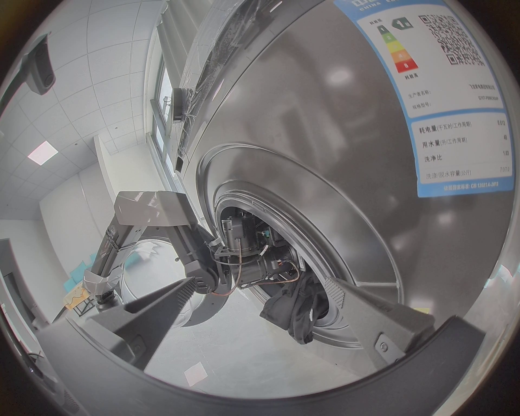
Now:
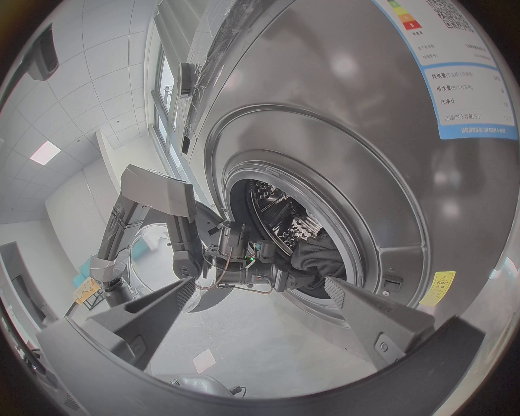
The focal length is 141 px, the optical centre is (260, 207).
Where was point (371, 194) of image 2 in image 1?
[347, 236]
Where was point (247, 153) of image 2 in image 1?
[235, 183]
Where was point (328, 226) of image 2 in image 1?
[309, 258]
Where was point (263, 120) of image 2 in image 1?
[248, 157]
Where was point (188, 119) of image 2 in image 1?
[180, 142]
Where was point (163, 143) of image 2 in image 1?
[159, 152]
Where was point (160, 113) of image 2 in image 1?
[158, 122]
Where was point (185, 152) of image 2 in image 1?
[179, 170]
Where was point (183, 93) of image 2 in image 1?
[175, 118]
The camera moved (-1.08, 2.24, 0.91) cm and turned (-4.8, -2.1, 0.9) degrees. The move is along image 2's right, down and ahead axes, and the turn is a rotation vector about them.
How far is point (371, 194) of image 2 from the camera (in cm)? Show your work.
Same point in image 1: (347, 236)
Lens distortion: too large to triangulate
Estimated depth ≈ 8.6 cm
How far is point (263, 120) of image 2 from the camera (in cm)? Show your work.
Same point in image 1: (248, 157)
Lens distortion: too large to triangulate
Estimated depth ≈ 12.1 cm
